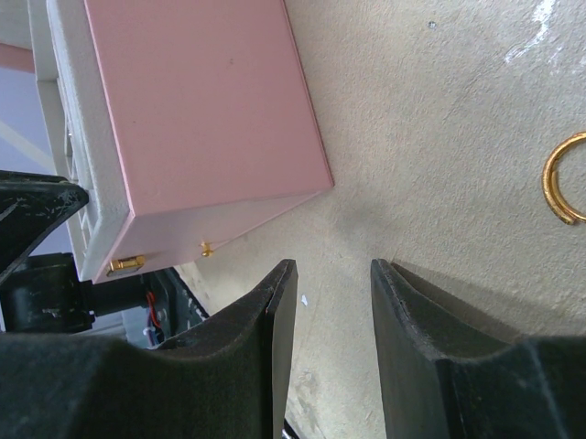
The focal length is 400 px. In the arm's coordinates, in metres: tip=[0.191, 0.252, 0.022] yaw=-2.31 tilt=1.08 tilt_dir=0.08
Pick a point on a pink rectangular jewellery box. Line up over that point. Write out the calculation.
Pink rectangular jewellery box: at (183, 133)
Going straight down, the gripper lands at: (366, 258)
Gap right in the image ≈ -0.027 m
Gap up in the image ≈ 0.049 m
Image right, in the arm's axes = (cos(yaw), sin(yaw)) = (cos(-2.31), sin(-2.31)) = (-0.674, -0.739)
Image up, in the arm's axes = (-sin(yaw), cos(yaw)) = (0.739, -0.674)
Move = gap right × image right + gap up × image up = -0.027 × (-0.674, -0.739) + 0.049 × (0.739, -0.674) = (0.054, -0.013) m
Target = tip + move = (0.191, 0.252) + (0.054, -0.013) = (0.245, 0.239) m
Length of the move = √(0.054² + (-0.013)²) = 0.056 m
Lined up before moving (within 0.02 m)? 0.056 ≥ 0.02, so no
